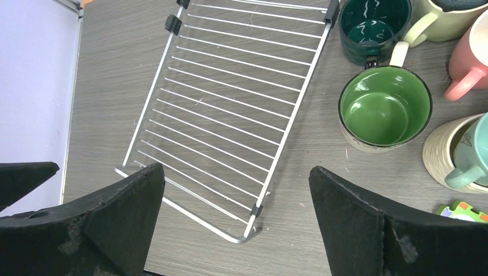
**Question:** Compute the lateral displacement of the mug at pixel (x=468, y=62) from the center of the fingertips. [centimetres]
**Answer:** Right 27.0 cm

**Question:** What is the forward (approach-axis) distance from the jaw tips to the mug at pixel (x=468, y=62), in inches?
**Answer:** Approx. 6.8 in

